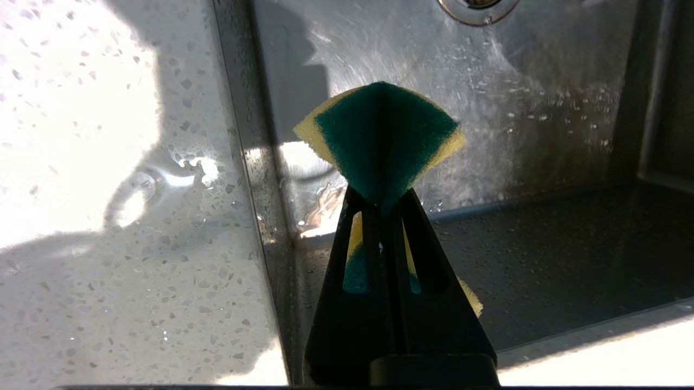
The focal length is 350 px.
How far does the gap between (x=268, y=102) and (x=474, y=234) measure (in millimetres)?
258

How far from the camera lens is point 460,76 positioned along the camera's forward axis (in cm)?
39.5

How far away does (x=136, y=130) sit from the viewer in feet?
0.443

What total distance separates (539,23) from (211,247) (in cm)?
43.6

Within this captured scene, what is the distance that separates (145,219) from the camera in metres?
0.144

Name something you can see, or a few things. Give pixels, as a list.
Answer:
- green-and-yellow scouring sponge (382,136)

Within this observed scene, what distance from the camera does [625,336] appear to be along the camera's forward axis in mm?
242

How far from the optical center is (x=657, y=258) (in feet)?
1.039

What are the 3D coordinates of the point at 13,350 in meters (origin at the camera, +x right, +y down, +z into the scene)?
(-0.140, 0.064, 0.146)

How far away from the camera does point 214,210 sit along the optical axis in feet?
0.493

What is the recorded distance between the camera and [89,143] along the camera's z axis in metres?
0.132

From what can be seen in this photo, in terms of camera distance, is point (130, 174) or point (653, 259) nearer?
point (130, 174)

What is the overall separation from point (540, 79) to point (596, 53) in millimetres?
82

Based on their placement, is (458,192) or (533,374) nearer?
(533,374)

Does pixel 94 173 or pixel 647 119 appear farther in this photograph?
pixel 647 119

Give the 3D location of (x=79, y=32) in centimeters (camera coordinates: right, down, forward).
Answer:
(-9.5, -5.8, 12.3)

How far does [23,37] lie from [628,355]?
1.221ft

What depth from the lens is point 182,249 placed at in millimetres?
151
